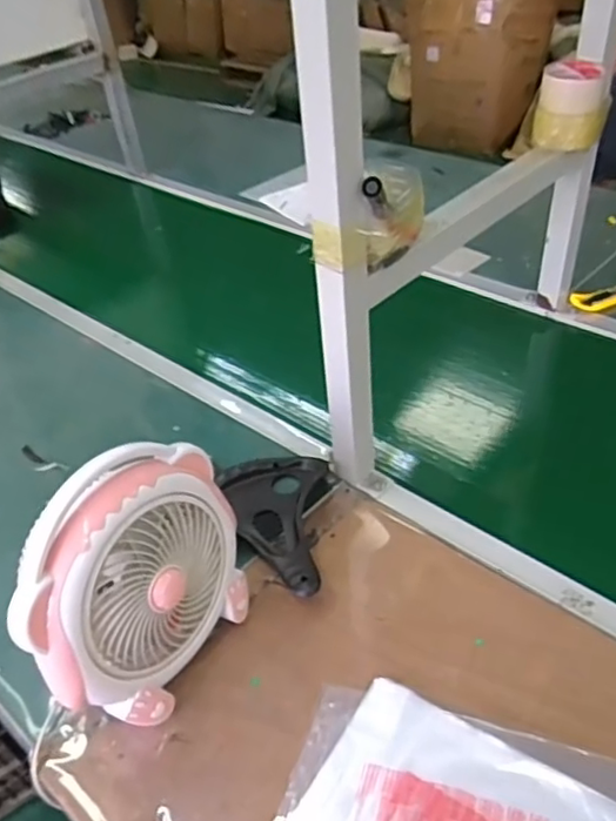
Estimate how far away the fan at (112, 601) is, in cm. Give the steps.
Opposite edges: (135, 442), (135, 726)
Real size ≈ 28.6 cm
Size in pixels = 726 − 442 = 284 px
Focal length ≈ 680 px
Depth = focal length × real size / size in pixels = 680 × 28.6 / 284 = 68.5 cm
